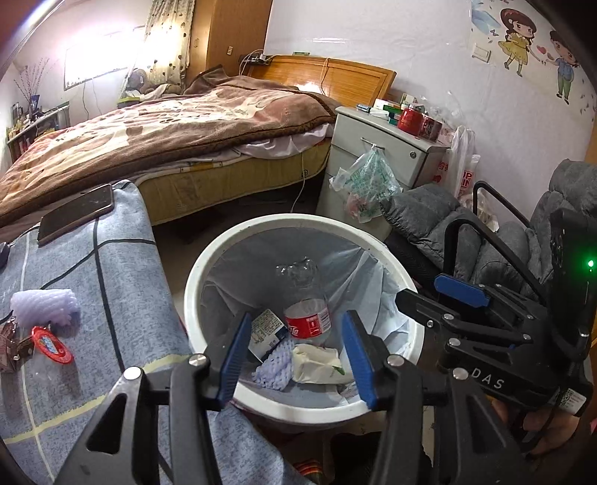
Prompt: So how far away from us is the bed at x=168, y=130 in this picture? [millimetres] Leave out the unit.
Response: 687

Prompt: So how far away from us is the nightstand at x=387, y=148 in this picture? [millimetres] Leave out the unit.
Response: 673

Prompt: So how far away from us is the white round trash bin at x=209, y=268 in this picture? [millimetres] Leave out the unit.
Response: 223

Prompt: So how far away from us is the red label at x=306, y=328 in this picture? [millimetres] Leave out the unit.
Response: 284

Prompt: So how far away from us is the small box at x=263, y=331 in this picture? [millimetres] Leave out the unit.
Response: 295

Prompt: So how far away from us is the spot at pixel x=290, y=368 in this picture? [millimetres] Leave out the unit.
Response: 264

